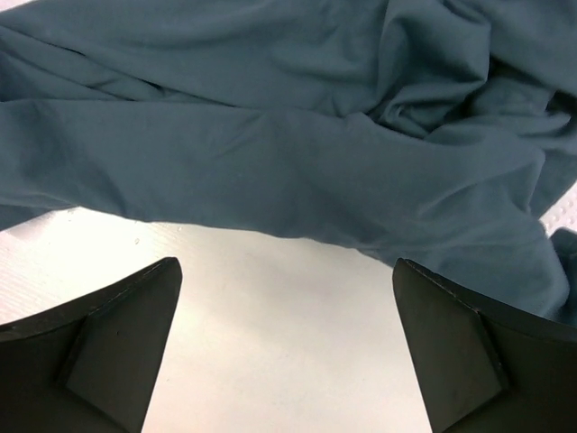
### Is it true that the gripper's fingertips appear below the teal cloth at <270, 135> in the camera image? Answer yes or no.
Yes.

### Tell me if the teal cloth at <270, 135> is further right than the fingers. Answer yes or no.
No

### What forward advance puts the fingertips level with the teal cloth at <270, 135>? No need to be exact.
Still 0.13 meters.

